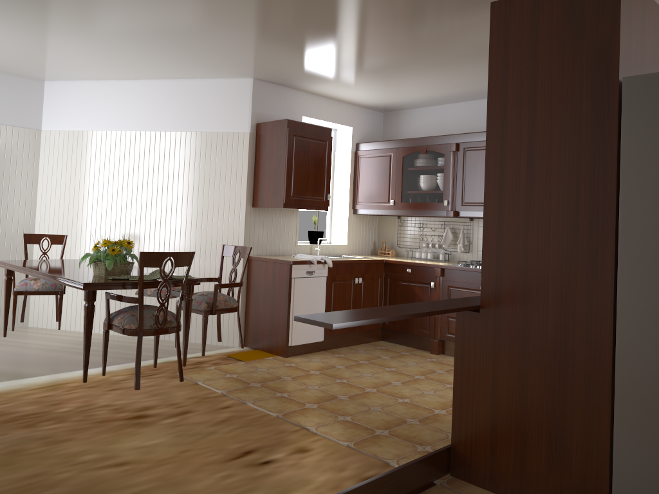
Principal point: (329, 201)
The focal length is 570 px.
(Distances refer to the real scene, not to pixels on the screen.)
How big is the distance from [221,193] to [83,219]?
56.8 inches

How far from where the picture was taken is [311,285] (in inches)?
195

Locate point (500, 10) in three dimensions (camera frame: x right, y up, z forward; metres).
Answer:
(0.78, 0.87, 2.58)

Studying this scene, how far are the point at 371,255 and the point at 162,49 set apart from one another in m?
3.06

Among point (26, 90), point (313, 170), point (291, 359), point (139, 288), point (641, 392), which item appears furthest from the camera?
point (26, 90)

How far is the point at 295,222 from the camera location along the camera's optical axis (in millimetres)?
5603

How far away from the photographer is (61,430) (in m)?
2.97

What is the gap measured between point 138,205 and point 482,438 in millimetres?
3954

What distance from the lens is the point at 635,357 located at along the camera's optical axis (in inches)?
82.9

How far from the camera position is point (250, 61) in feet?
15.4

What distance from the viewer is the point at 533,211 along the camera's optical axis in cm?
242

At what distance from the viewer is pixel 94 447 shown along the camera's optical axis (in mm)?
2779

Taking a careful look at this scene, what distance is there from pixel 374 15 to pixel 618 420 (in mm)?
2554

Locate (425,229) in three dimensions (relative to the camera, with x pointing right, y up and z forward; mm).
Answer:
(1016, -296, 6045)

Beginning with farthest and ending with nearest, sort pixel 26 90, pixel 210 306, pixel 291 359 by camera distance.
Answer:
pixel 26 90 → pixel 291 359 → pixel 210 306

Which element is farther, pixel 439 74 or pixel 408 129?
pixel 408 129

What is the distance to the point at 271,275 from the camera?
16.2ft

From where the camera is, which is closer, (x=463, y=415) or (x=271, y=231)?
(x=463, y=415)

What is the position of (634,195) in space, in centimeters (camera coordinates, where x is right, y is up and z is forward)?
(115, 2, 214)

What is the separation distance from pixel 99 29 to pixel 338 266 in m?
2.75

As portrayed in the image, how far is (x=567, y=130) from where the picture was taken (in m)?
2.33

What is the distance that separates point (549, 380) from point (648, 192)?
2.78 feet

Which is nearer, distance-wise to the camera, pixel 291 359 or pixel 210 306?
pixel 210 306
